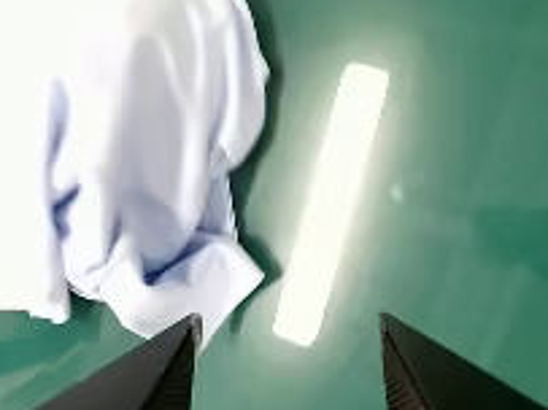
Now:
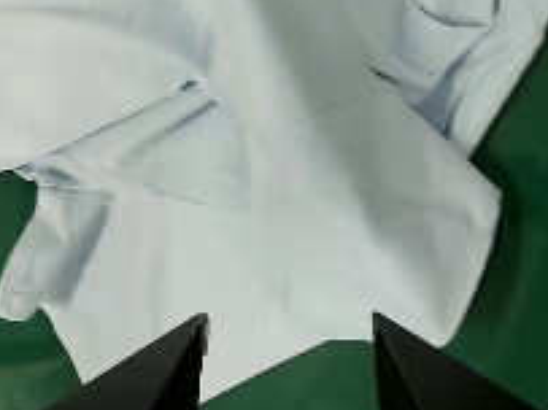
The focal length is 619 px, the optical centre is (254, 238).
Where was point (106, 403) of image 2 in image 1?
on the gripper
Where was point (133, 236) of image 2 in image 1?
hidden
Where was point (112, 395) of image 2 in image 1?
on the gripper
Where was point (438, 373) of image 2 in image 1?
on the gripper
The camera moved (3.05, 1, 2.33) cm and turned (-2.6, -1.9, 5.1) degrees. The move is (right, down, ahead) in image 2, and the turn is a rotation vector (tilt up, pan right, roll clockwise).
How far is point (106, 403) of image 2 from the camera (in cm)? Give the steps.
Match in image 1: it moves with the camera, so can't triangulate
Depth ≈ 11.4 cm
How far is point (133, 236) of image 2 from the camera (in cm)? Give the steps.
Match in image 1: hidden, so can't triangulate
Depth ≈ 39.8 cm
